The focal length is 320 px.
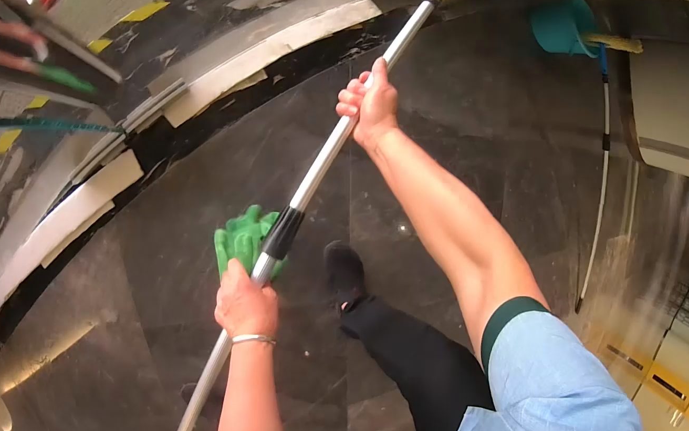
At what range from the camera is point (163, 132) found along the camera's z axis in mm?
633

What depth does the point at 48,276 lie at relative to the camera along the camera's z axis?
563 millimetres

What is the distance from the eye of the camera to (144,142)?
621 millimetres

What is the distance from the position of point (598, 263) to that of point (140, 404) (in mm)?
2537

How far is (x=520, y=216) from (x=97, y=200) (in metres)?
1.315

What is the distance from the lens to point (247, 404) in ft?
1.025

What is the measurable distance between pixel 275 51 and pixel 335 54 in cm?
15.3

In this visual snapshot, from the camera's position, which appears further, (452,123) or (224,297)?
(452,123)

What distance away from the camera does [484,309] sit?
27.5 centimetres

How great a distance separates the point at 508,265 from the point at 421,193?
0.428 feet

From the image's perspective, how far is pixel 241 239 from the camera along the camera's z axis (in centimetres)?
45.3

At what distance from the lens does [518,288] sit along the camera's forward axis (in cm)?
26.8

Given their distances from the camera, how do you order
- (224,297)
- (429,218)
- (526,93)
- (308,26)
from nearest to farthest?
(429,218), (224,297), (308,26), (526,93)

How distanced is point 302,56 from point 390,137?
0.460 metres

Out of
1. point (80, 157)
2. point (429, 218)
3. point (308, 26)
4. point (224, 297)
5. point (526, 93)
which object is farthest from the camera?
point (526, 93)

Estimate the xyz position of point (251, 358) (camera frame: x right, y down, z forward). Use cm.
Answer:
(-11.5, 17.2, 35.4)

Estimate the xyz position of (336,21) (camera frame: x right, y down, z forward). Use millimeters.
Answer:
(-17, -504, 722)

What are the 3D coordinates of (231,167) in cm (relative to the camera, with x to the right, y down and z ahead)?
(-26.4, -11.7, 72.5)

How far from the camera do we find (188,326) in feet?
2.528

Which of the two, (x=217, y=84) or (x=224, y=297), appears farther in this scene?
(x=217, y=84)

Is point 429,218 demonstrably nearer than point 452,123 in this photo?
Yes

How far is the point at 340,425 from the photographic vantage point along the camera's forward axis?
3.416 feet

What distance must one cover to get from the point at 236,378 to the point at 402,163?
33.3cm
